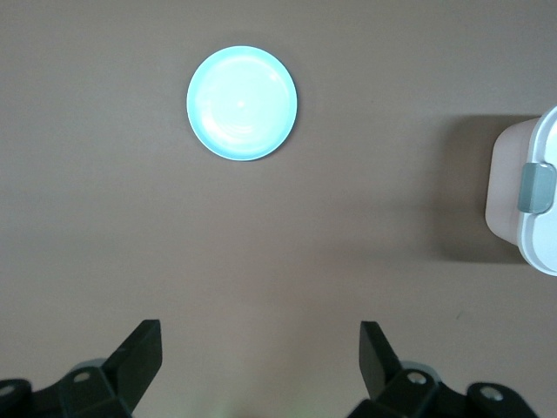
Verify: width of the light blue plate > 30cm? no
